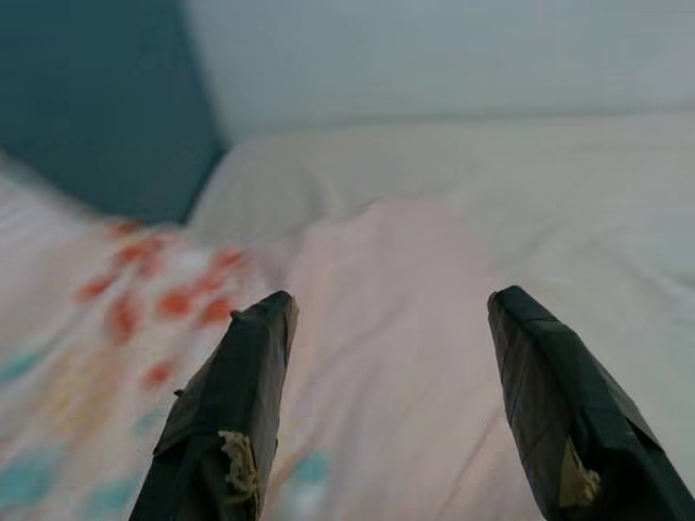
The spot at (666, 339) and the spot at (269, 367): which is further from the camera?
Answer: The spot at (666, 339).
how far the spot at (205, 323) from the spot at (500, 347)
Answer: 280 millimetres.
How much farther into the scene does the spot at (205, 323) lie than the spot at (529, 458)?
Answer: 256 millimetres.
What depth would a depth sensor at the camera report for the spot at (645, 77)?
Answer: 846 millimetres.
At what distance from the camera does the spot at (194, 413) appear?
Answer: 65 millimetres.
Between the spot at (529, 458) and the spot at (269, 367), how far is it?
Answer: 51 millimetres.
